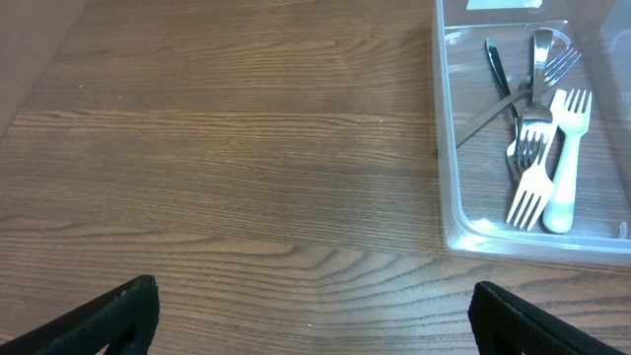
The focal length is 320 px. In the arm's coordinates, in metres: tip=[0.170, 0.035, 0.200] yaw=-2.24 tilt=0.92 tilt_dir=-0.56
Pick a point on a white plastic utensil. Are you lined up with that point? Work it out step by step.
White plastic utensil: pixel (575, 118)
Spot straight below the gripper: (349, 320)
Offset right in the image ≈ 0.239 m
Offset up in the image ≈ 0.189 m
Image right, in the arm's axes = (cos(yaw), sin(yaw)) = (cos(-2.24), sin(-2.24)) = (-0.620, -0.784)
Image up, in the arm's axes = (-sin(yaw), cos(yaw)) = (0.784, -0.620)
Move = offset right · image right + offset up · image up = 0.239 · (-0.620, -0.784) + 0.189 · (0.784, -0.620) = (0.000, -0.305) m
Target = tip + move = (0.170, 0.035) + (0.000, -0.305) = (0.170, -0.270) m
Distance to move = √(0.000² + (-0.305)²) = 0.305 m
Lined up (within 0.02 m)? 0.305 ≥ 0.02, so no
